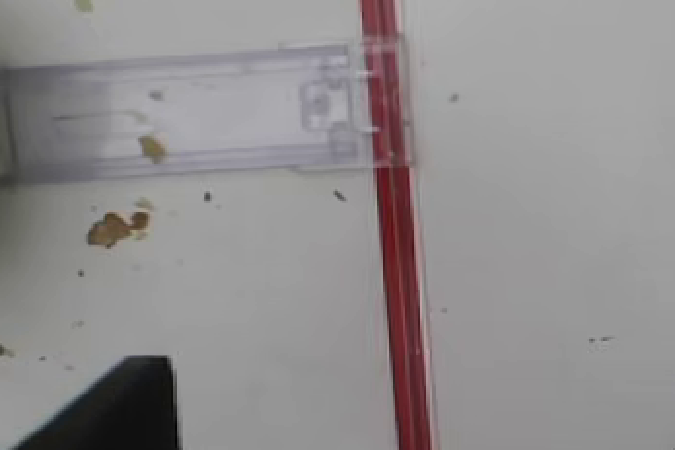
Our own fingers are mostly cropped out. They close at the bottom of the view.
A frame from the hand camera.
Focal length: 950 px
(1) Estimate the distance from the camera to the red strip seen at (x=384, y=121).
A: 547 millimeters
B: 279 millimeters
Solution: B
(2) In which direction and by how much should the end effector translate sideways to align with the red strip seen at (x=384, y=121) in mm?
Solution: left 13 millimeters
